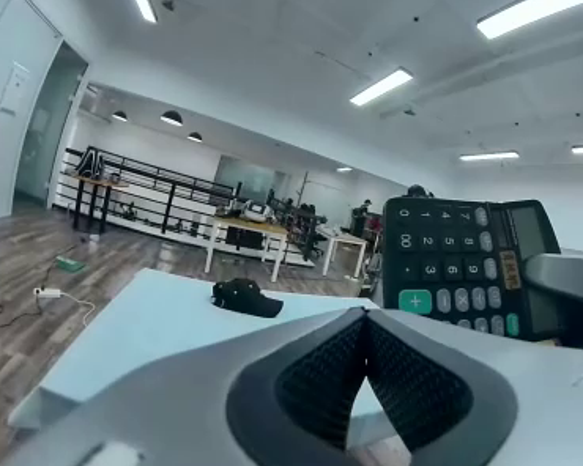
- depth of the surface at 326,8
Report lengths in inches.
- 87.9 in, roughly.
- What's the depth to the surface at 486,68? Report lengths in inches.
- I'd say 75.2 in.
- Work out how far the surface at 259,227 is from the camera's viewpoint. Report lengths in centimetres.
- The surface at 259,227 sits about 327.0 cm away.
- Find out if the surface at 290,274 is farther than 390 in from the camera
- no
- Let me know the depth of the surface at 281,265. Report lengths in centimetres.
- Depth: 434.3 cm.
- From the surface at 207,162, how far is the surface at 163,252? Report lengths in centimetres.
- I get 439.5 cm.
